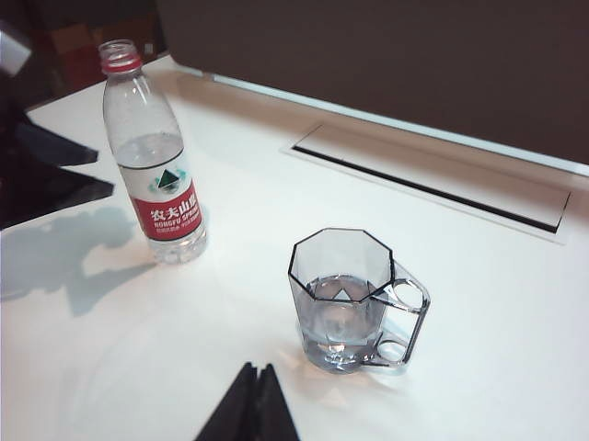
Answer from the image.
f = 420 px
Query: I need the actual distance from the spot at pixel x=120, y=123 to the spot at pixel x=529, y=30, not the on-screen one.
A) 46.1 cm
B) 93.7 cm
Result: A
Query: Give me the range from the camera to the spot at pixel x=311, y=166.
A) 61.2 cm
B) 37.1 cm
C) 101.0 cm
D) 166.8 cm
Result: A
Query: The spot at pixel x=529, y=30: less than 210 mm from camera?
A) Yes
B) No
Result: B
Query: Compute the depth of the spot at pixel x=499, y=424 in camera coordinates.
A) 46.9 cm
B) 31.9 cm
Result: B
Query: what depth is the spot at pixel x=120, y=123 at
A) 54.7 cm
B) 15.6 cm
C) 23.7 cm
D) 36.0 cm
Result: D
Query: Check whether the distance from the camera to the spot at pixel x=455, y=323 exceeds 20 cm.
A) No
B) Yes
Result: B
